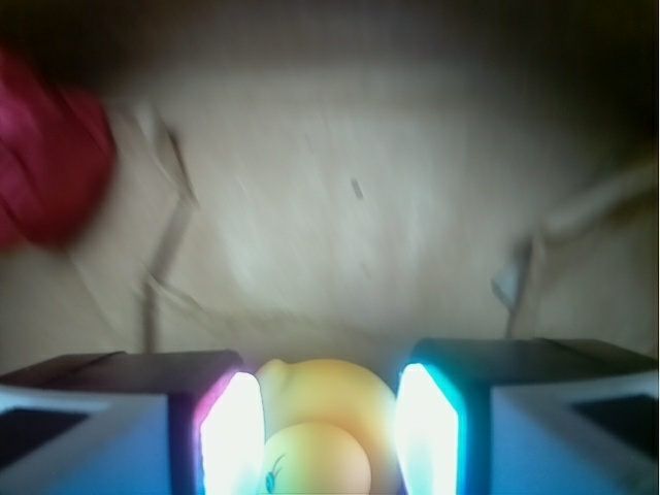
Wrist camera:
the camera and the point at (436, 83) more than 0.05 m apart? -> Yes
What depth would a depth sensor at the camera report for the point at (286, 136) in m? -> 0.102 m
What's the camera's distance to the point at (575, 32) in m? -> 0.081 m
Tell me the distance from the viewpoint to the point at (221, 276). Use m. -> 0.103 m
